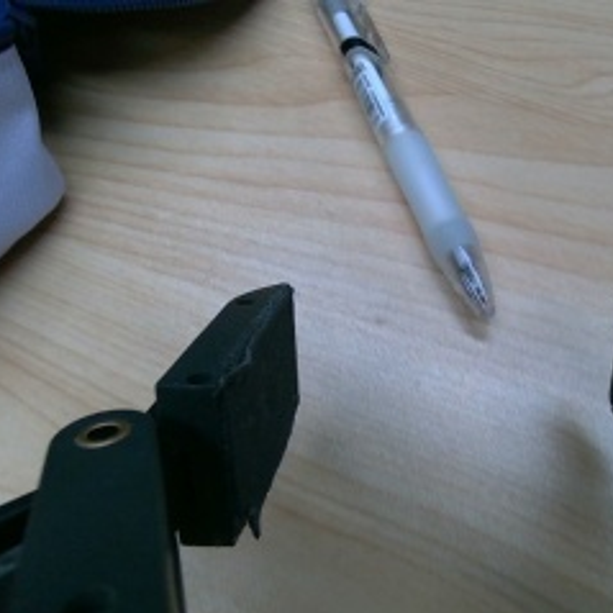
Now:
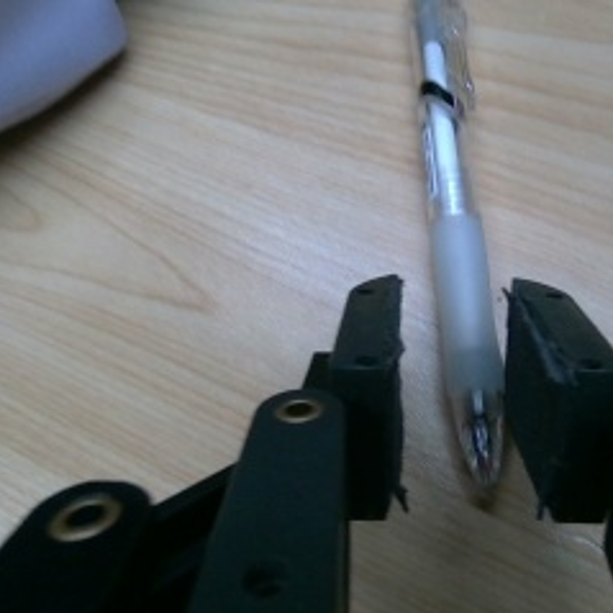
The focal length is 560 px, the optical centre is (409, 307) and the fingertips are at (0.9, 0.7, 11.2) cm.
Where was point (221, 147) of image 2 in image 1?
[172, 314]
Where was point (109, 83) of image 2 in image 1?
[46, 239]
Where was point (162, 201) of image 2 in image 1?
[104, 385]
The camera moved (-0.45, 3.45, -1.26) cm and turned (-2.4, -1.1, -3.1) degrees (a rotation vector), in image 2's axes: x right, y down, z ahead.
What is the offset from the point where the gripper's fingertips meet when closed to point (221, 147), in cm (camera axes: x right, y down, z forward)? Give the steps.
In image 1: (172, 314)
Lens distortion: small
Corrected for the turn = (172, 314) rotated by (2.4, 1.1, 3.1) degrees = (185, 278)
Parallax in y = 278 - 147 = 131 px
Pixels from centre = 278 - 307 = -29 px
Depth = (focal length · move down - pixels from centre · move ahead) / parallax = (560 · 3.45 - (-29) · (-1.26)) / 131 = (1932 - 36.54) / 131 = 1895.46 / 131 = 14.5 cm
Right of the camera = (x - centre x) · depth / focal length = (221 - 409) · 14.5 / 560 = -4.9 cm
Down from the camera = (y - centre y) · depth / focal length = (147 - 307) · 14.5 / 560 = -4.1 cm
Offset = (right, down, depth) - fingertips = (-4.9, -4.1, 14.5) - (0.9, 0.7, 11.2) = (-5.8, -4.8, 3.3) cm
Between the fingers? no
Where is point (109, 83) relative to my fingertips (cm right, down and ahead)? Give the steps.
In image 1: (46, 239)
Lens distortion: small
Corrected for the turn = (46, 239) rotated by (2.4, 1.1, 3.1) degrees = (64, 197)
Parallax in y = 197 - 83 = 114 px
Pixels from centre = 197 - 307 = -110 px
Depth = (focal length · move down - pixels from centre · move ahead) / parallax = (560 · 3.45 - (-110) · (-1.26)) / 114 = (1932 - 138.6) / 114 = 1793.4 / 114 = 15.7 cm
Right of the camera = (x - centre x) · depth / focal length = (109 - 409) · 15.7 / 560 = -8.4 cm
Down from the camera = (y - centre y) · depth / focal length = (83 - 307) · 15.7 / 560 = -6.3 cm
Offset = (right, down, depth) - fingertips = (-8.4, -6.3, 15.7) - (0.9, 0.7, 11.2) = (-9.3, -7.0, 4.5) cm
Between the fingers? no
